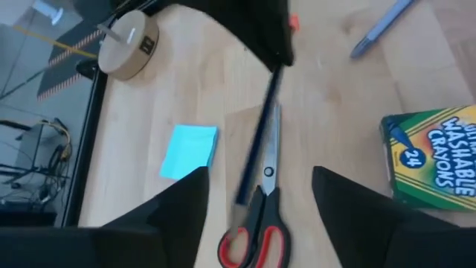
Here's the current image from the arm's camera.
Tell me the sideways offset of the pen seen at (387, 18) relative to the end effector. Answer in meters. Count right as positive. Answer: 0.138
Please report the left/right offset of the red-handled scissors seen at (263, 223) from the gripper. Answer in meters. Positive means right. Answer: 0.013
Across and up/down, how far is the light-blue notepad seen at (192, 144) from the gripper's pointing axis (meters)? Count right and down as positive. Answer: [-0.073, 0.064]
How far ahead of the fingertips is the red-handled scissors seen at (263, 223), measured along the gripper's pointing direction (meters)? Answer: 0.096
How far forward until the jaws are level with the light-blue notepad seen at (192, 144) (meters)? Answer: 0.198
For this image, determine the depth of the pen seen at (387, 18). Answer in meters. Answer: 0.240
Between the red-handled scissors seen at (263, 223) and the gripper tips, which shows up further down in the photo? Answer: the red-handled scissors seen at (263, 223)
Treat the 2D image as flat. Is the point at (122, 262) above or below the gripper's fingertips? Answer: below
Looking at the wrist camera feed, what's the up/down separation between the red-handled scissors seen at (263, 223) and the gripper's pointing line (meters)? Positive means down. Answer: 0.105
